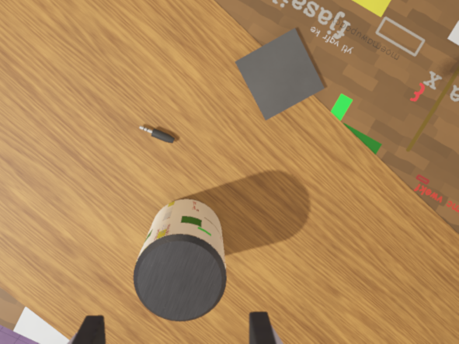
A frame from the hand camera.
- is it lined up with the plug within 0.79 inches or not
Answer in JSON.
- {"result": false}
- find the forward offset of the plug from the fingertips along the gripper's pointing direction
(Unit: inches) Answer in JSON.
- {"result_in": 10.6}
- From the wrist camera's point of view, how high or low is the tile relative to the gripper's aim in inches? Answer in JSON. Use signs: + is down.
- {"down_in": -3.6}
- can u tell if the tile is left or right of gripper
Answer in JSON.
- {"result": "right"}
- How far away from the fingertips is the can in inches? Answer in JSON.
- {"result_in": 7.0}
